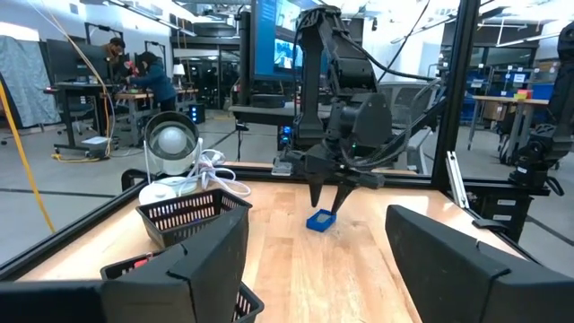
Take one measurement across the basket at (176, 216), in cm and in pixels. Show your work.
Physical span ≈ 15.8 cm
Opposite edges: (146, 229), (231, 194)
Span in the image = √((231 − 146)² + (229 − 194)²) = 92 px
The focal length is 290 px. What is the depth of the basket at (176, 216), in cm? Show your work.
Distance from the camera = focal length × physical span ÷ span in the image = 290 × 15.8 ÷ 92 = 49.8 cm
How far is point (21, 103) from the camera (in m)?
3.879
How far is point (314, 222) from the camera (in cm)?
53.3
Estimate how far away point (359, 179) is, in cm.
49.1
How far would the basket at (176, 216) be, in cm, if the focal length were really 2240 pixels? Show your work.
Distance from the camera = focal length × physical span ÷ span in the image = 2240 × 15.8 ÷ 92 = 384.7 cm
